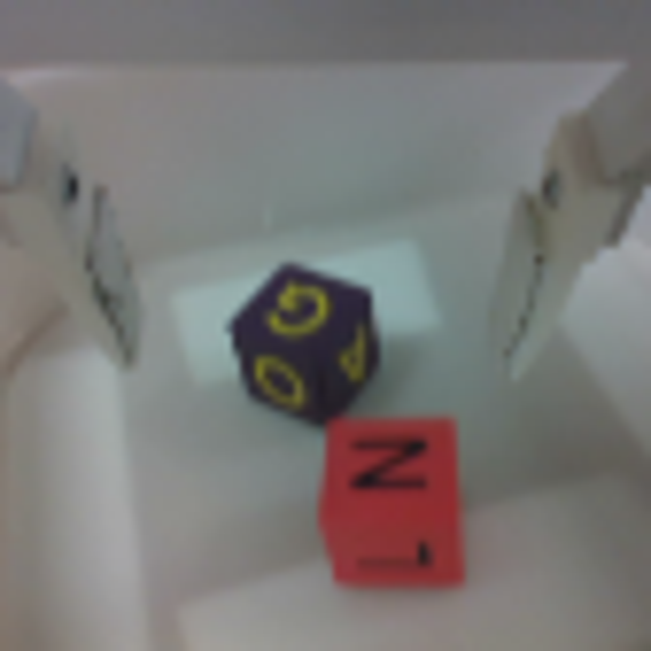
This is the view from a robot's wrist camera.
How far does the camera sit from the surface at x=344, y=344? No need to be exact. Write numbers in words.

Nine inches.

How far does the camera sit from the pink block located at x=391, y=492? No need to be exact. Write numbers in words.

Eight inches.

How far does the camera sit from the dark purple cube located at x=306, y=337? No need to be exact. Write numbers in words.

Nine inches.

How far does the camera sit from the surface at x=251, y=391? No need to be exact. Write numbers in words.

Ten inches.

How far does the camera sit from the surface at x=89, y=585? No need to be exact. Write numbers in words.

Nine inches.

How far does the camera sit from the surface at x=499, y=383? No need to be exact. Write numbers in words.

Ten inches.

